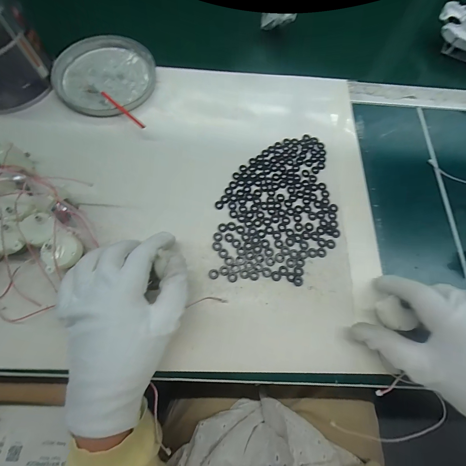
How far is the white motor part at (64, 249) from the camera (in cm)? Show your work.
Edge pixels: (44, 268), (80, 240)
True size ≈ 4.2 cm
Size in the image = sqrt((80 - 44)^2 + (268 - 240)^2) = 46 px
Focal length ≈ 250 px
Depth = focal length * true size / size in the image = 250 * 4.2 / 46 = 22.8 cm
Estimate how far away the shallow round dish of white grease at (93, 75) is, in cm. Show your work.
Edge pixels: (50, 76), (156, 76)
True size ≈ 14.3 cm
Size in the image = 156 - 50 = 106 px
Depth = focal length * true size / size in the image = 250 * 14.3 / 106 = 33.7 cm
